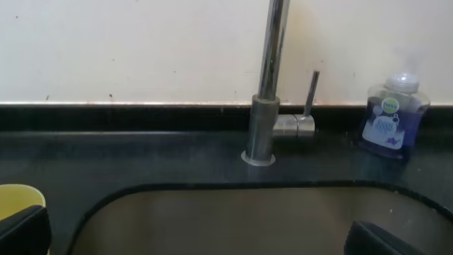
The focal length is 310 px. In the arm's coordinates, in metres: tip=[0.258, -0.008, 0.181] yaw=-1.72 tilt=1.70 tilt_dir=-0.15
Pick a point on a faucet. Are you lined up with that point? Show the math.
Faucet: at (275, 63)
Going straight down, the gripper lands: below the image
Offset right in the image ≈ 0.065 m
Offset up in the image ≈ 0.263 m
Image right, in the arm's axes = (cos(yaw), sin(yaw)) = (cos(-1.72), sin(-1.72)) = (-0.149, -0.989)
Image up, in the arm's axes = (-sin(yaw), cos(yaw)) = (0.989, -0.149)
Move = offset right * image right + offset up * image up = 0.065 * (-0.149, -0.989) + 0.263 * (0.989, -0.149) = (0.250, -0.103) m
New position = tip + move = (0.258, -0.008) + (0.250, -0.103) = (0.508, -0.111) m
Length of the move = sqrt(0.250^2 + (-0.103)^2) = 0.270 m
Lined up (within 0.02 m)? 0.270 >= 0.02, so no
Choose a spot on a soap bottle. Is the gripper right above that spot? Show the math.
Soap bottle: at (396, 120)
Going straight down, the gripper lands: below the image
Offset right in the image ≈ 0.230 m
Offset up in the image ≈ 0.288 m
Image right, in the arm's axes = (cos(yaw), sin(yaw)) = (cos(-1.72), sin(-1.72)) = (-0.149, -0.989)
Image up, in the arm's axes = (-sin(yaw), cos(yaw)) = (0.989, -0.149)
Move = offset right * image right + offset up * image up = 0.230 * (-0.149, -0.989) + 0.288 * (0.989, -0.149) = (0.251, -0.270) m
New position = tip + move = (0.258, -0.008) + (0.251, -0.270) = (0.509, -0.278) m
Length of the move = sqrt(0.251^2 + (-0.270)^2) = 0.369 m
Lined up (within 0.02 m)? 0.369 >= 0.02, so no
